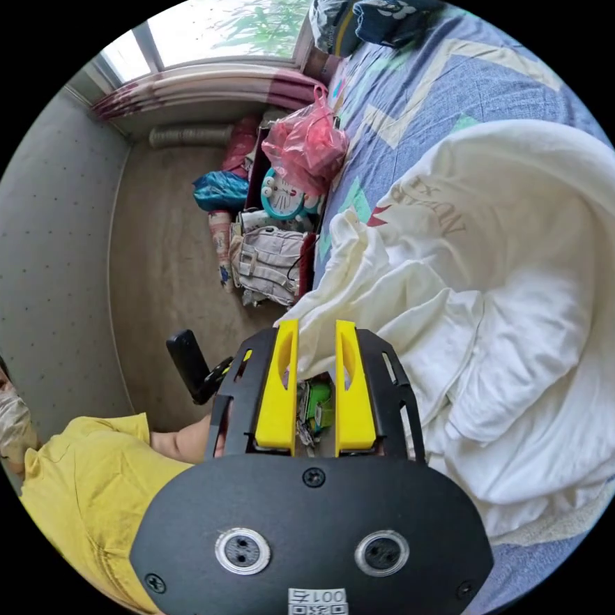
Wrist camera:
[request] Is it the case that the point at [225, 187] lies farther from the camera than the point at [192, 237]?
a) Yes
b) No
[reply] b)
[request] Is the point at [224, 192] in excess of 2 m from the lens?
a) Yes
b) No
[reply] b)
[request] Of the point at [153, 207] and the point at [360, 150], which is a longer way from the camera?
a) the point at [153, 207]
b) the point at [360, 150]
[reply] a)
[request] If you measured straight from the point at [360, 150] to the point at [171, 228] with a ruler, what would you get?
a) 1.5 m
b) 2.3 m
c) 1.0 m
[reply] b)
